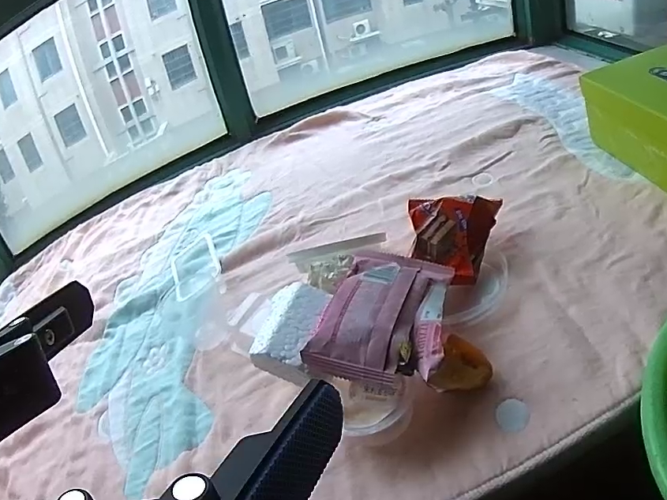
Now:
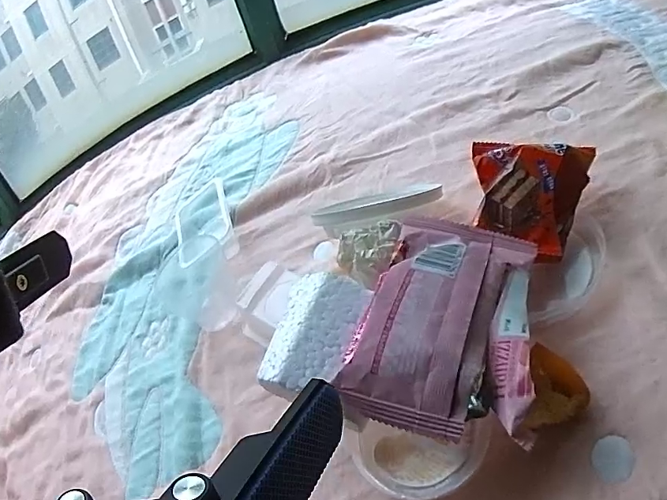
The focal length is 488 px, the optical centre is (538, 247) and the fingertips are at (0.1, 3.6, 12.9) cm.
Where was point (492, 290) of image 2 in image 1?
[417, 293]
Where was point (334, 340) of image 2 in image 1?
[305, 326]
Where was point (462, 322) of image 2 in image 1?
[394, 310]
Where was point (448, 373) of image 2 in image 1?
[383, 340]
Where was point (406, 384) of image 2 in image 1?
[354, 348]
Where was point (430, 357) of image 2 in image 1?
[371, 330]
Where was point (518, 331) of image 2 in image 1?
[434, 317]
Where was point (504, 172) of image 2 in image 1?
[430, 218]
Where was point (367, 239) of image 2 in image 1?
[329, 267]
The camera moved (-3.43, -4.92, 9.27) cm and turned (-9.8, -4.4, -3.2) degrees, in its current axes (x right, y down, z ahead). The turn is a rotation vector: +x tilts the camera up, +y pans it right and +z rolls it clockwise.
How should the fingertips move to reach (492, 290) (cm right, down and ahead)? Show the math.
In image 1: (417, 293)
Lens distortion: small
Corrected for the turn = (417, 293) rotated by (9.8, 4.4, 3.2) degrees = (456, 204)
Shift in y = 204 − 290 = -86 px
Pixels from centre = 204 − 247 = -43 px
Depth = (focal length × move down − pixels from centre × move ahead) / shift = (488 × (-4.92) − (-43) × 9.27) / (-86) = (-2400.96 − (-398.61)) / (-86) = -2002.35 / (-86) = 23.3 cm
Right of the camera = (x − centre x) × depth / focal length = (492 − 538) × 23.3 / 488 = -2.2 cm
Down from the camera = (y − centre y) × depth / focal length = (290 − 247) × 23.3 / 488 = 2.1 cm
Offset = (right, down, depth) − fingertips = (-2.2, 2.1, 23.3) − (0.1, 3.6, 12.9) = (-2.3, -1.5, 10.4) cm
Would closing now pinch that exact spot? no
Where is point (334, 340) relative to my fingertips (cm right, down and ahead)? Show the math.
In image 1: (305, 326)
Lens distortion: significant, but it mostly cancels in the depth
Corrected for the turn = (305, 326) rotated by (9.8, 4.4, 3.2) degrees = (350, 229)
Shift in y = 229 − 340 = -111 px
Pixels from centre = 229 − 247 = -18 px
Depth = (focal length × move down − pixels from centre × move ahead) / shift = (488 × (-4.92) − (-18) × 9.27) / (-111) = (-2400.96 − (-166.86)) / (-111) = -2234.1 / (-111) = 20.1 cm
Right of the camera ≈ -9.1 cm
Down from the camera ≈ 4.1 cm
Offset = (right, down, depth) − fingertips = (-9.1, 4.1, 20.1) − (0.1, 3.6, 12.9) = (-9.2, 0.5, 7.2) cm
Would closing now pinch that exact spot? no
